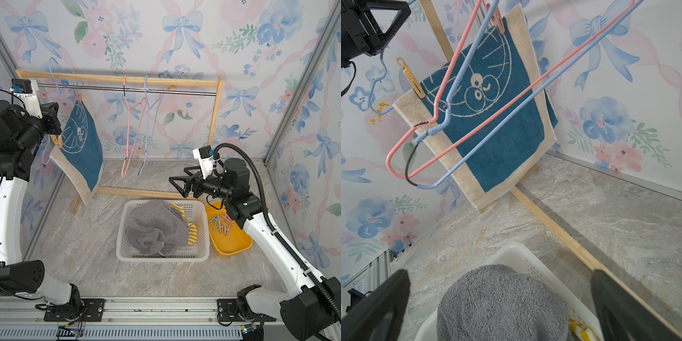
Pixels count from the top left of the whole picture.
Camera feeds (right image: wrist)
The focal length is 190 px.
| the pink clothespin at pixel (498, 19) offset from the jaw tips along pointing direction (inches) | 16 |
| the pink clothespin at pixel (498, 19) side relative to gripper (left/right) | left |
